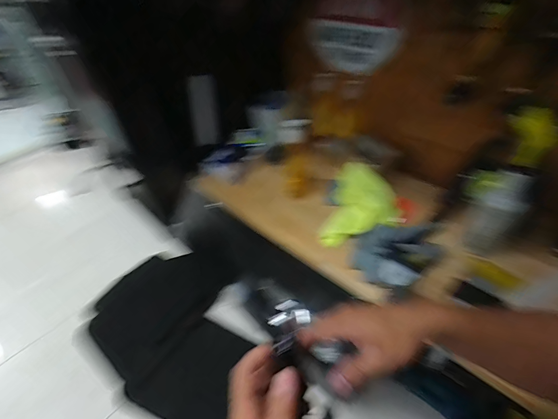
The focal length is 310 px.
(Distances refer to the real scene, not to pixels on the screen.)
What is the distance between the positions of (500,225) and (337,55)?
0.687m

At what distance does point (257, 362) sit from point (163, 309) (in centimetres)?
166.5

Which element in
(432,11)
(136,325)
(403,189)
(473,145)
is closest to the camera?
(432,11)

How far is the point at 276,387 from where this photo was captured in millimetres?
262

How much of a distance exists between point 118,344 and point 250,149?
1362 mm

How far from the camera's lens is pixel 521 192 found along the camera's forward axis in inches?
25.66

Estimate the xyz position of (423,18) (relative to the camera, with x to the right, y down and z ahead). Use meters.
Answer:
(0.333, -0.441, 0.720)

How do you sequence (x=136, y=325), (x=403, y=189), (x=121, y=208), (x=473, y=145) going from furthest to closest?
(x=121, y=208) > (x=136, y=325) > (x=403, y=189) > (x=473, y=145)

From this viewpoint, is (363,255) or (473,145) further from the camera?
(473,145)

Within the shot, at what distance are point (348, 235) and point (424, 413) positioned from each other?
34.57 inches

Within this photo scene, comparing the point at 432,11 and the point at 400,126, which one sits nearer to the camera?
the point at 432,11

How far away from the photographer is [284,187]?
3.157 ft

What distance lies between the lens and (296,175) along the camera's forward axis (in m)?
0.961

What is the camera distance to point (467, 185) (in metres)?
0.794

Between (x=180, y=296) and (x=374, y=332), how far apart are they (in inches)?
65.25

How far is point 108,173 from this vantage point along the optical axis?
7.768 feet

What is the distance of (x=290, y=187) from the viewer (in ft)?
3.149

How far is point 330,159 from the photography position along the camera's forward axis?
0.946 metres

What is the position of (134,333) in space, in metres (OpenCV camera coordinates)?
(-0.791, 0.676, 1.706)

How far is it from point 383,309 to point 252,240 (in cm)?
64.0

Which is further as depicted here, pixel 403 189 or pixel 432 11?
pixel 403 189

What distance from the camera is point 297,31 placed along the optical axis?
928 millimetres

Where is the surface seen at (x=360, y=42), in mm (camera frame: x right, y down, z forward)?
(235, -481, 900)
